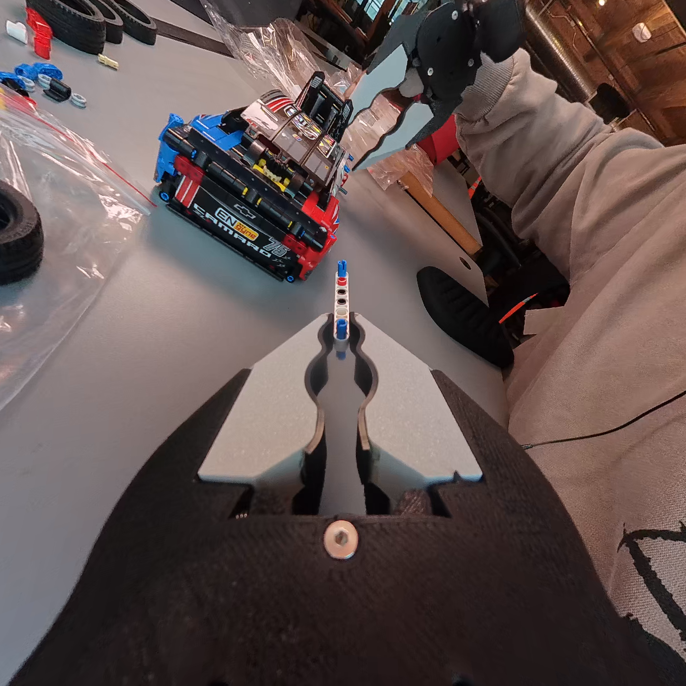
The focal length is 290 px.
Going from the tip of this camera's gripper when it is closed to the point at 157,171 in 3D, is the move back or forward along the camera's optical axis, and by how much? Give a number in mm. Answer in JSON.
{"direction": "forward", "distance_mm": 26}

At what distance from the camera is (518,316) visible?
274.8cm

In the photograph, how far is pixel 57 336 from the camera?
0.386 ft

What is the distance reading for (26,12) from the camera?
0.655ft

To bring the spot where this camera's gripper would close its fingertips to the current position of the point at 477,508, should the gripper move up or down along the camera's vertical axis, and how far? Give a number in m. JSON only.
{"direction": "down", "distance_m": 0.048}

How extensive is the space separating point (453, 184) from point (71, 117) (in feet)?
3.687

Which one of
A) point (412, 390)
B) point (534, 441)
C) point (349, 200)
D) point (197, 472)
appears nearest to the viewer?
point (197, 472)

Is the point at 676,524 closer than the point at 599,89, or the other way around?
the point at 676,524

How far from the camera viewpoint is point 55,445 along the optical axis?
0.101m

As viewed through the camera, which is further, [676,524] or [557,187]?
[557,187]

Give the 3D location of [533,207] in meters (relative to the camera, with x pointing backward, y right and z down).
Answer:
(-0.443, 0.294, -0.209)

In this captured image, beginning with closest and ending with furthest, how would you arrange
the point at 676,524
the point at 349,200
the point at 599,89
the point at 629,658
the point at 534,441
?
the point at 629,658, the point at 676,524, the point at 534,441, the point at 349,200, the point at 599,89

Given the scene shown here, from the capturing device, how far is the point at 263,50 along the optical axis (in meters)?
0.436

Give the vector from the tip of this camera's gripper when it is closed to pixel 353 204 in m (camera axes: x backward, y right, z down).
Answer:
(-0.256, 0.014, -0.182)

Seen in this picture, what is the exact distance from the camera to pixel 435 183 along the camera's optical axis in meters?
0.790

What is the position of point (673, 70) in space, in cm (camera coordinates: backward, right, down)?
(-386.7, 443.9, -366.6)

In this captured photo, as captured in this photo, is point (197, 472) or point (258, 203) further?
point (258, 203)

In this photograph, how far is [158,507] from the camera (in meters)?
0.058

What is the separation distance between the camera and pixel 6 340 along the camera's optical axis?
107 millimetres

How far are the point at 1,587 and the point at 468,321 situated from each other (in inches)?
16.04

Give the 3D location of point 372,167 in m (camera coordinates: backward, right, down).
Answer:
(-0.471, 0.049, -0.288)

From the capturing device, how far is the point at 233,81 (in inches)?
14.93

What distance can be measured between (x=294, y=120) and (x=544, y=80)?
35.7 cm

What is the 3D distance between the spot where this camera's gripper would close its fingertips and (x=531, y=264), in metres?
1.396

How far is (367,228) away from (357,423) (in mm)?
288

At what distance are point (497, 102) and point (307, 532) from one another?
0.496 meters

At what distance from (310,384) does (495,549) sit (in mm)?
60
